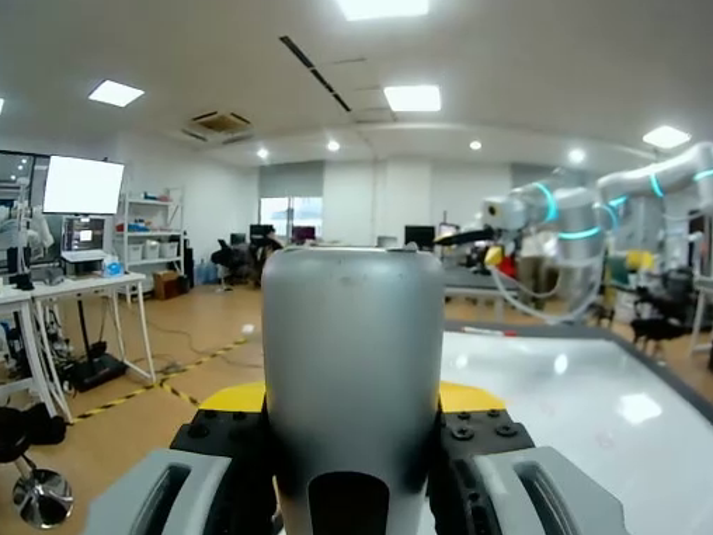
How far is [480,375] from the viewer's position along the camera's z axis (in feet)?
1.620

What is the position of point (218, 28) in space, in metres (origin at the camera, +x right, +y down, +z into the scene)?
(-1.109, -1.882, 1.596)

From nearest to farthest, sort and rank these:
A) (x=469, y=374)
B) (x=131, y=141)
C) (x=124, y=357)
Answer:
(x=469, y=374) → (x=124, y=357) → (x=131, y=141)

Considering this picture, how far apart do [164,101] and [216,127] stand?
3.664ft

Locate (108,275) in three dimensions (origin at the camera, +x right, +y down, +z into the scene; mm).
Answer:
(-1435, 65, 1283)

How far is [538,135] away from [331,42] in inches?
120.98

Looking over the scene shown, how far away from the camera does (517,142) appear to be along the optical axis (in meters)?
3.688

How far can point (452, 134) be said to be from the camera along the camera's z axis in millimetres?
3786

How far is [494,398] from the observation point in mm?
81

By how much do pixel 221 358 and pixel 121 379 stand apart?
859mm

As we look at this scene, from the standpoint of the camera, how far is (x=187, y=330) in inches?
103.29

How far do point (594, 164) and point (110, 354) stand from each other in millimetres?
6946

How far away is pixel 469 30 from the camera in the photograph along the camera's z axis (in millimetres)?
1638

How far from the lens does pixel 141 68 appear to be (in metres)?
1.834

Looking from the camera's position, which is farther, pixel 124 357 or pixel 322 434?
pixel 124 357

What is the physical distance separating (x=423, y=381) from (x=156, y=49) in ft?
10.084

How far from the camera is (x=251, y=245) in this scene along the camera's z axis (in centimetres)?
510.2

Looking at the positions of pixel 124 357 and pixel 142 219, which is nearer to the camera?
pixel 124 357

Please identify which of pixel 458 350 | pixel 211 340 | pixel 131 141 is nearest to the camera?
pixel 458 350

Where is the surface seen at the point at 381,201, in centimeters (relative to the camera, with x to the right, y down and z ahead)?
(42.9, -114.9, 509.3)

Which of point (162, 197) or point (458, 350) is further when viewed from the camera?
point (162, 197)

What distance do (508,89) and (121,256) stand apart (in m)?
5.387

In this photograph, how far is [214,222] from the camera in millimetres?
5007
